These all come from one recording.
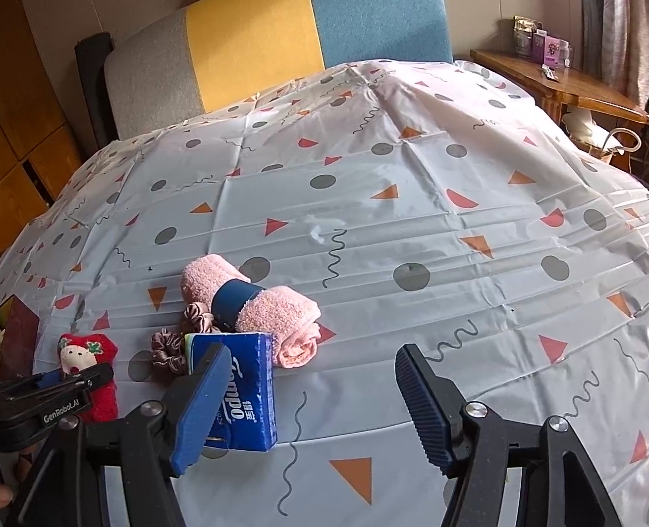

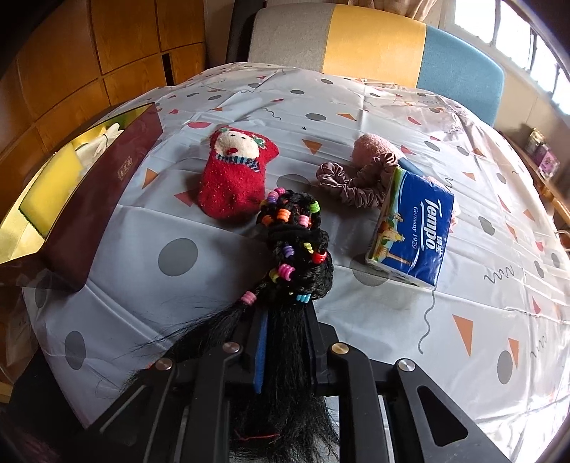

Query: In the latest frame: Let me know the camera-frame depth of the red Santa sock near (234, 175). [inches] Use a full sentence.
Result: The red Santa sock near (234, 175) has a depth from the camera of 6.1 inches.
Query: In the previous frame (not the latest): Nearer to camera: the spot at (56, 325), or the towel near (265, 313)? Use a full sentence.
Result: Between the spot at (56, 325) and the towel near (265, 313), the one more in the foreground is the towel near (265, 313).
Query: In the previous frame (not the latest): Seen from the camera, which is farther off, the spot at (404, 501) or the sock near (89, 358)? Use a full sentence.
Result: Between the sock near (89, 358) and the spot at (404, 501), the one that lies farther from the camera is the sock near (89, 358).
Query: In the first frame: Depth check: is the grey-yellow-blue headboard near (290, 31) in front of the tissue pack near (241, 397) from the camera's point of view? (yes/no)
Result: No.
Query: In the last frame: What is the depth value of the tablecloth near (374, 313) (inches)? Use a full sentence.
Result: Along the camera's viewing axis, the tablecloth near (374, 313) is 5.0 inches out.
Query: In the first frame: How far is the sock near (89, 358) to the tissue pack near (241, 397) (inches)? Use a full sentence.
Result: Taking depth into account, the sock near (89, 358) and the tissue pack near (241, 397) are 5.8 inches apart.
